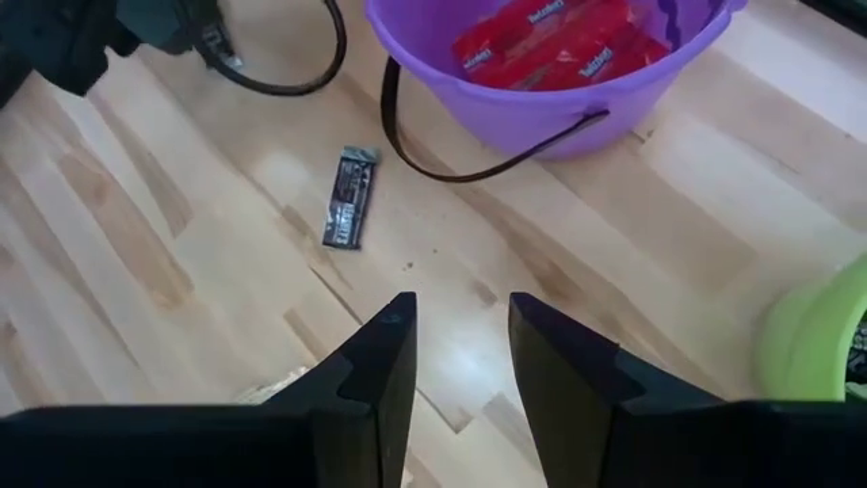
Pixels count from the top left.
Looking at this frame, how far are the fingertips from the dark brown candy bar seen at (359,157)? -> 0.255 metres
Say the depth of the lime green bucket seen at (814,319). -> 0.176 metres
Lining up with the lime green bucket — what's the left/right and up/down move for the gripper? -> right: 0.144 metres; down: 0.035 metres
